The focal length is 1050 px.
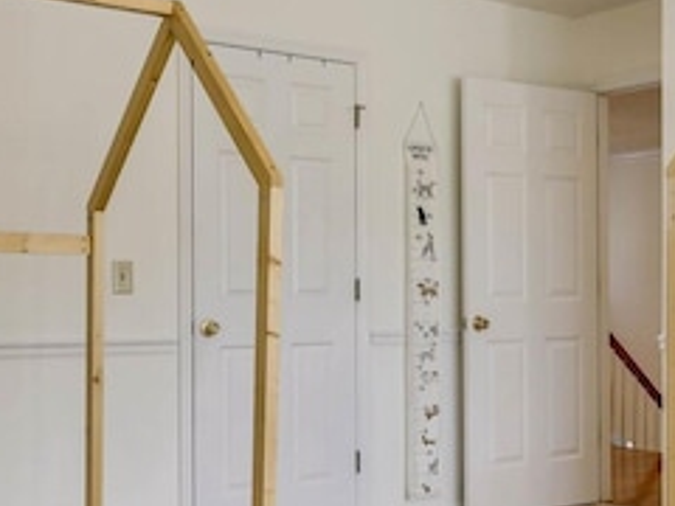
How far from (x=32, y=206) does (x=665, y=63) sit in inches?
95.7

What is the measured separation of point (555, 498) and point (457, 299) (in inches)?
43.0

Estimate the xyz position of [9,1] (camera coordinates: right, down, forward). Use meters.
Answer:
(-1.12, -0.86, 3.84)

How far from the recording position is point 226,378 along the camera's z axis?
13.7 ft

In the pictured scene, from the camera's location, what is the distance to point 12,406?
12.3 feet

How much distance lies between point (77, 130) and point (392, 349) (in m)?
1.62

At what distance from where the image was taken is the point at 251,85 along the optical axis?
14.2 ft

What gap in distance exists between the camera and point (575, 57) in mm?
5252

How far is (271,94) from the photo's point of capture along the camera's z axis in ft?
14.3

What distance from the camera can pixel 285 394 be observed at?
4351 millimetres

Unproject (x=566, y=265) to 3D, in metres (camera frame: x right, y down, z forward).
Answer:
(1.12, 0.06, 5.04)

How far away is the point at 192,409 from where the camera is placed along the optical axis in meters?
4.09

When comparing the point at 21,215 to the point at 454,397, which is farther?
the point at 454,397

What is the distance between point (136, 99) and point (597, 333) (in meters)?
2.90

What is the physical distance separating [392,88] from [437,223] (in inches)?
24.9

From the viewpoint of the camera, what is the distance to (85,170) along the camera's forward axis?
13.0 feet

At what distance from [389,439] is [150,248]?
1.37 m

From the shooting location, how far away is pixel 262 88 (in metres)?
4.35

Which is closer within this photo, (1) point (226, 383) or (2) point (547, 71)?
(1) point (226, 383)

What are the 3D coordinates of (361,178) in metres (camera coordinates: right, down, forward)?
(0.11, -0.32, 4.58)
